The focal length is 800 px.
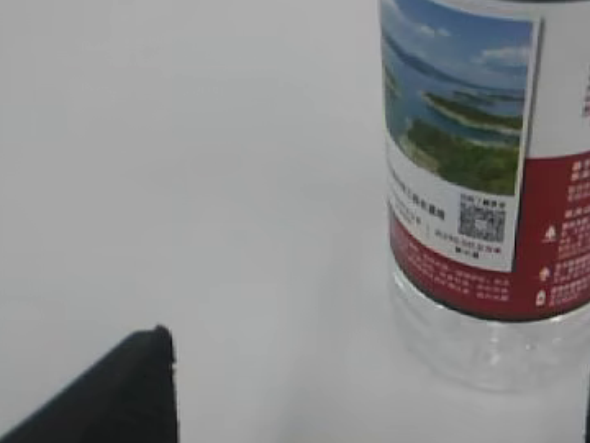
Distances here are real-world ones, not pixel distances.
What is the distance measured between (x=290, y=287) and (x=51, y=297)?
0.249 feet

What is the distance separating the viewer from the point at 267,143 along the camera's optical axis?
31.2cm

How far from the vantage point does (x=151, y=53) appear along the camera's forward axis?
36.4 centimetres

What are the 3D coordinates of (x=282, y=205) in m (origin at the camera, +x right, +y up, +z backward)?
(-0.004, 0.006, -0.287)

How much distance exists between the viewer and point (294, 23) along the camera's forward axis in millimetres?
371

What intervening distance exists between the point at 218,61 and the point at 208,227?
0.332ft

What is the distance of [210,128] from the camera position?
0.323 metres

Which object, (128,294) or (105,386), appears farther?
(128,294)

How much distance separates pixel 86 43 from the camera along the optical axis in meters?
0.376

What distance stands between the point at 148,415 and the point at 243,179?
0.199 m

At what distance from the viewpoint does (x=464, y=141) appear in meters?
0.164

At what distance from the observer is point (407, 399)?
0.226 meters

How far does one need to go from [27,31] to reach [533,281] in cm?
28.6

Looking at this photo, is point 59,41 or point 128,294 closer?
point 128,294

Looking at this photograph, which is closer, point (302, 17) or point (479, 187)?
point (479, 187)

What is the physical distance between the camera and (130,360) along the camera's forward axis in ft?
0.348

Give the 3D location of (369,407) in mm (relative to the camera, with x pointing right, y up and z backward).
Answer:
(21, -52, -226)

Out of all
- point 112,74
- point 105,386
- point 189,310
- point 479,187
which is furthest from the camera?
point 112,74

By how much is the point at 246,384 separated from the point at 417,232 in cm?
7.4

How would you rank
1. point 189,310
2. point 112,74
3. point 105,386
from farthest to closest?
point 112,74 → point 189,310 → point 105,386

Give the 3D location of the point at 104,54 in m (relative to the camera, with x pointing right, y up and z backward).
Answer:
(-0.084, 0.074, -0.367)

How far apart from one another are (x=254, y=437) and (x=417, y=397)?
4.6 centimetres

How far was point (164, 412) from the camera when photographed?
0.110m
